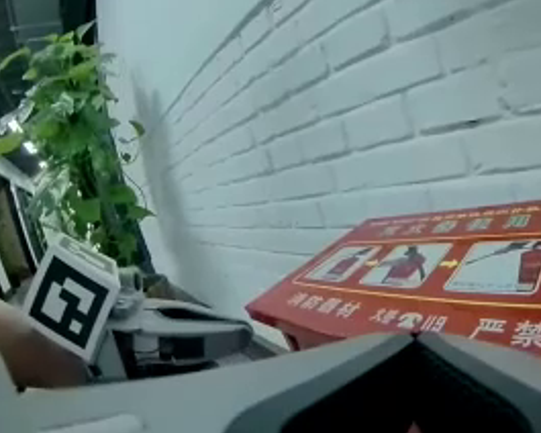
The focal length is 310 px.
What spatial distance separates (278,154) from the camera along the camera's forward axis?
63.4 centimetres

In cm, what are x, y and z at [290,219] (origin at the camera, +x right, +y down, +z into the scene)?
(4.2, 0.7, 68.0)

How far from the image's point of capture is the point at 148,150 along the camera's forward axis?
1.67 meters

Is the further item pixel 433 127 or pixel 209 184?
pixel 209 184

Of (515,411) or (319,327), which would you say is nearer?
(515,411)

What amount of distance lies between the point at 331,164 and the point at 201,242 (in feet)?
3.08

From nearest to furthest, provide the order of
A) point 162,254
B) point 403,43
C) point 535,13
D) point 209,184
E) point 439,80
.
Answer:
point 535,13
point 439,80
point 403,43
point 209,184
point 162,254

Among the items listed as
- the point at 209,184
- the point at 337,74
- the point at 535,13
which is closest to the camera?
the point at 535,13

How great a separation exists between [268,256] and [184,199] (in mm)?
618

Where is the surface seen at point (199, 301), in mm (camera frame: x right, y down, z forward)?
(-411, 467, 1852)

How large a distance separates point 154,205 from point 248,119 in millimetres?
1432

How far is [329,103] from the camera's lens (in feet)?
1.52

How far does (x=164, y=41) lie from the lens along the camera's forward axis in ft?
3.46

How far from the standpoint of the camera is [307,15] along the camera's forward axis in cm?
44.4

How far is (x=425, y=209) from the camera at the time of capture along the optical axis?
0.37 metres

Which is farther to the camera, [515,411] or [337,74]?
[337,74]

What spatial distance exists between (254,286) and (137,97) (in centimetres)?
117.6

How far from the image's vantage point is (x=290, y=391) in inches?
3.15

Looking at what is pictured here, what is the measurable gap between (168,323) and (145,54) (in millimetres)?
1346

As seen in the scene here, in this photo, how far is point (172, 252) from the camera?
1987 mm

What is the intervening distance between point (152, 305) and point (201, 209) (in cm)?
88.7

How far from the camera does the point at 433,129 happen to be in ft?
1.06

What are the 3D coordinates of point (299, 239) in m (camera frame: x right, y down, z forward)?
(0.059, 0.050, 0.681)
